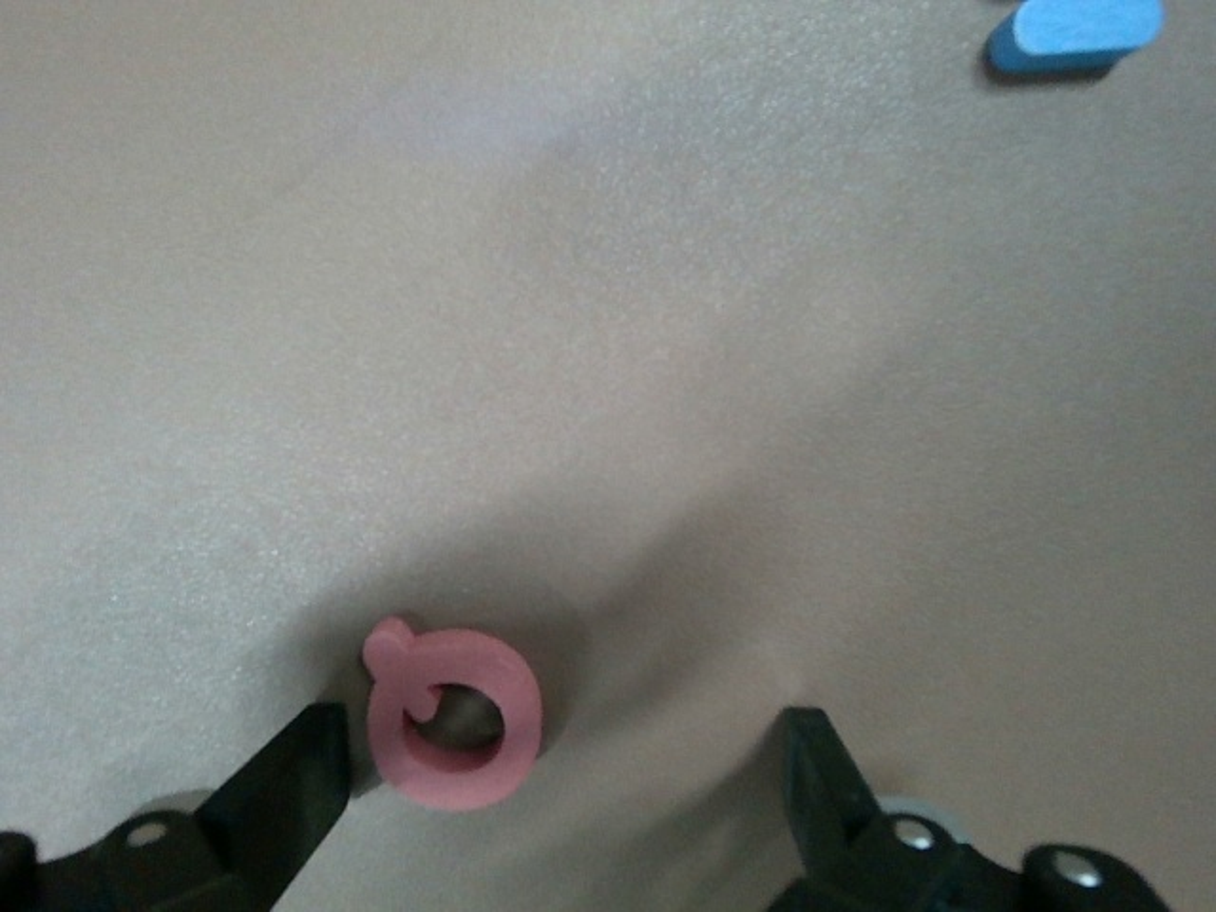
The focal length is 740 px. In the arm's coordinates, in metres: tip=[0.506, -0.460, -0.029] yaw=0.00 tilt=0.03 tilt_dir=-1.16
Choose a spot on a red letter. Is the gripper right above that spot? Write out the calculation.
Red letter: at (453, 715)
Where the gripper would land: (567, 742)
Offset right in the picture ≈ -0.020 m
Offset up in the picture ≈ 0.018 m
Picture right, in the arm's axes = (cos(yaw), sin(yaw)) = (cos(0.00), sin(0.00)) = (1.000, 0.000)
Picture up, in the arm's axes = (-sin(yaw), cos(yaw)) = (0.000, 1.000)
Move = offset right · picture right + offset up · picture up = -0.020 · (1.000, 0.000) + 0.018 · (0.000, 1.000) = (-0.020, 0.018) m
Target = tip + move = (0.506, -0.460) + (-0.020, 0.018) = (0.486, -0.442) m
Distance to move = √((-0.020)² + 0.018²) = 0.027 m
Lined up (within 0.02 m)? 0.027 ≥ 0.02, so no
